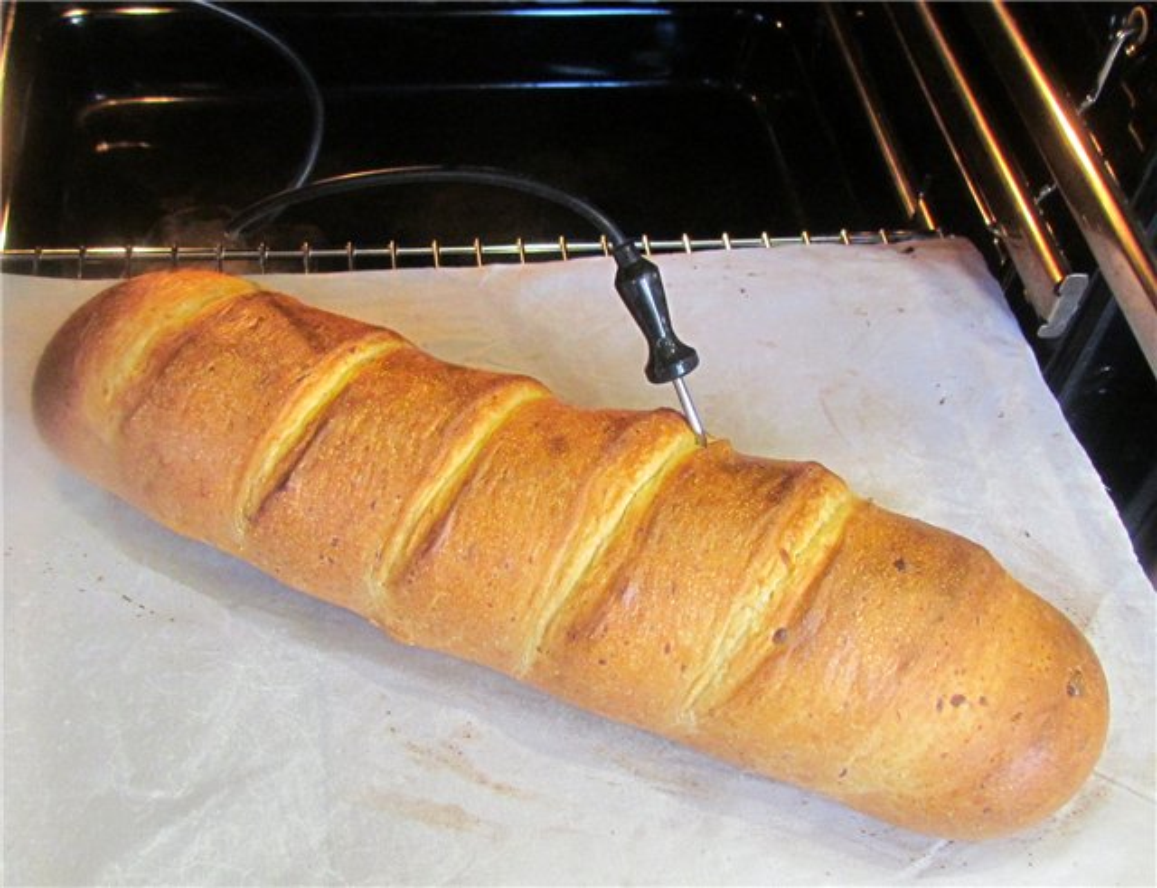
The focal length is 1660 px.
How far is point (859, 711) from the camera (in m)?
0.571
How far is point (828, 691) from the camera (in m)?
0.572
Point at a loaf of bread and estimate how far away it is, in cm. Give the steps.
Position in the image: (584, 554)
Opposite edges: (49, 344), (1098, 749)
Size in the image = √((1098 - 49)² + (749 - 344)²) = 1124 px
Physical size ≈ 40.5 cm
Depth = focal length × physical size / size in the image = 1660 × 40.5 / 1124 = 59.8 cm
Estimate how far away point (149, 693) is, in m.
0.635
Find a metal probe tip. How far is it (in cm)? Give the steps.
Position in the image: (689, 409)
Opposite edges: (677, 377), (705, 445)
Size in the image = √((705 - 677)² + (445 - 377)²) = 74 px
Physical size ≈ 2.9 cm
Depth = focal length × physical size / size in the image = 1660 × 2.9 / 74 = 65.1 cm
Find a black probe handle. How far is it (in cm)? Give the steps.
Position in the image: (651, 315)
Opposite edges: (622, 243), (677, 378)
Size in the image = √((677 - 622)² + (378 - 243)²) = 146 px
Physical size ≈ 5.5 cm
Depth = focal length × physical size / size in the image = 1660 × 5.5 / 146 = 62.5 cm
